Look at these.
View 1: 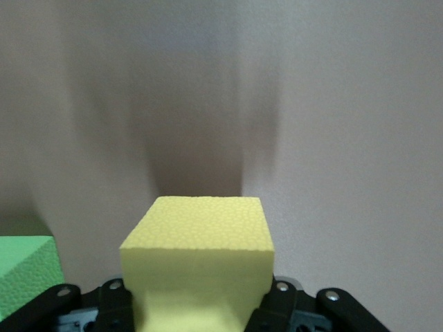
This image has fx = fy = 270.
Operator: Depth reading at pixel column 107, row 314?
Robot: About 8.8 centimeters
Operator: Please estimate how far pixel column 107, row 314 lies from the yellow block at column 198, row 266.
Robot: About 3.4 centimeters
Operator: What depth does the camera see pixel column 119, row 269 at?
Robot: About 22.5 centimeters
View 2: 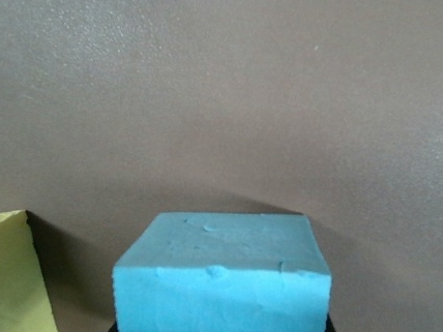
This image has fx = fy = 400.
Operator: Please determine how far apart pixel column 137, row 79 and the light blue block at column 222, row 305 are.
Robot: About 9.7 centimeters
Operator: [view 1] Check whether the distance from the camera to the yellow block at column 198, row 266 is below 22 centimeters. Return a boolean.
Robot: True
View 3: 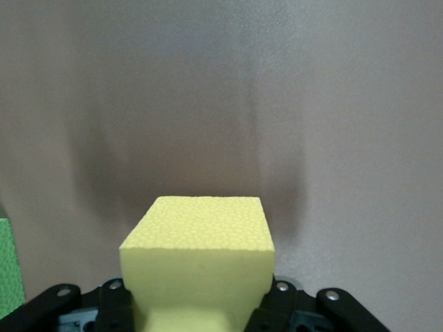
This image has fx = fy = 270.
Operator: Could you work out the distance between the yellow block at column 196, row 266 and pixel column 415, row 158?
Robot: About 13.8 centimeters
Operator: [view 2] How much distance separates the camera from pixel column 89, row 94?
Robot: About 16.8 centimeters
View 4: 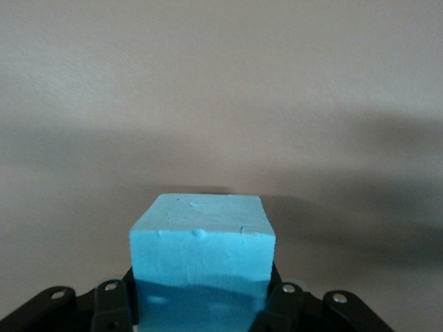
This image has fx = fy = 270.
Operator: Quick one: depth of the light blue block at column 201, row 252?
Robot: About 11.1 centimeters
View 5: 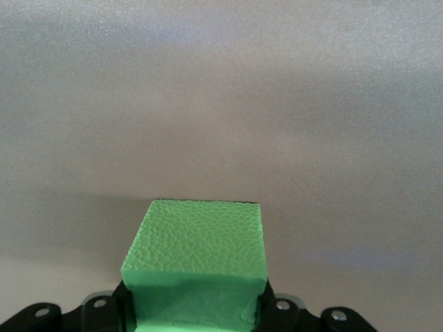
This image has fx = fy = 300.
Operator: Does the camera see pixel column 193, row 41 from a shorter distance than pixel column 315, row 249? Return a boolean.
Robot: True
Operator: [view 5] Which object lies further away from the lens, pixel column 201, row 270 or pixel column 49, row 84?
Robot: Pixel column 49, row 84
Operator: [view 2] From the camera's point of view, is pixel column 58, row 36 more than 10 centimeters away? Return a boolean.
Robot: True
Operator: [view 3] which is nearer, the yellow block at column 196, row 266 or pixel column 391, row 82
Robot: The yellow block at column 196, row 266
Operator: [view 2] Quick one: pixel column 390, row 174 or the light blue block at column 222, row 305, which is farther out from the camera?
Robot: Pixel column 390, row 174
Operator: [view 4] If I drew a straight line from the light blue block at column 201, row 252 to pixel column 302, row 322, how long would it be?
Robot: About 4.6 centimeters
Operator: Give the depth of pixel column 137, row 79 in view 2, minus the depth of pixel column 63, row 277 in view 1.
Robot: -6.4 centimeters
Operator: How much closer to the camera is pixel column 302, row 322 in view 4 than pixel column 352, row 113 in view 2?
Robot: 6.0 centimeters
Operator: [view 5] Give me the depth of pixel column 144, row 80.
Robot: About 14.9 centimeters
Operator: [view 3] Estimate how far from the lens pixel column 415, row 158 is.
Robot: About 15.3 centimeters
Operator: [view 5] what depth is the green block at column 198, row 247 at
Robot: About 13.2 centimeters
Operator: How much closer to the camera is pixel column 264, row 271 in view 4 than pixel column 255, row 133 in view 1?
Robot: 7.9 centimeters
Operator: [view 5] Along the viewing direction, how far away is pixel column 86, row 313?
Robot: About 10.5 centimeters
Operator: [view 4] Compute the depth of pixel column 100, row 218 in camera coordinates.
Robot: About 21.8 centimeters
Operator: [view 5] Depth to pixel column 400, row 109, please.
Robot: About 15.1 centimeters
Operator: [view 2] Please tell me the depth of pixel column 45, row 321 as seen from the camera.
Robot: About 17.9 centimeters
